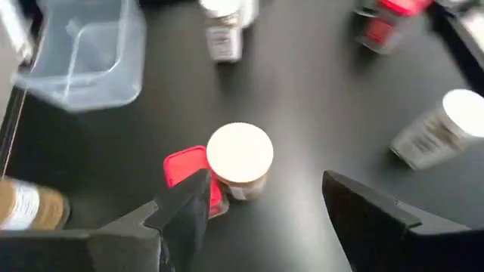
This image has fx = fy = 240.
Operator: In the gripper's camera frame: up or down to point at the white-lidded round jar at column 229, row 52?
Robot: It has to go up to point at the white-lidded round jar at column 229, row 52.
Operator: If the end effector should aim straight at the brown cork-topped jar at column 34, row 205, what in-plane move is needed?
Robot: 24.0 centimetres left and 10.6 centimetres down to line up with the brown cork-topped jar at column 34, row 205.
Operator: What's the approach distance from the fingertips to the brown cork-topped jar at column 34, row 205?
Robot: 12.3 centimetres more.
